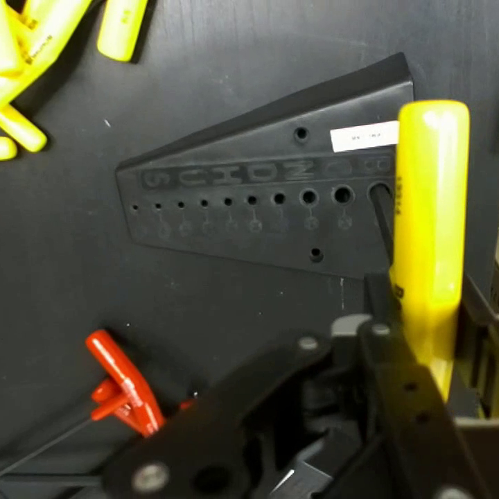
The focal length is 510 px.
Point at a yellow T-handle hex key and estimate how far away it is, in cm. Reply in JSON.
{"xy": [434, 120], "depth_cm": 13.6}
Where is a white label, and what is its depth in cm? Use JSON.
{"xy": [379, 134], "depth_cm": 29.7}
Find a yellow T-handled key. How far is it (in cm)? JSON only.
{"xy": [111, 35], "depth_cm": 29.9}
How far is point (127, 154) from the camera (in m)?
0.34
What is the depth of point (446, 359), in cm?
15.4
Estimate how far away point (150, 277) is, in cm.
37.3
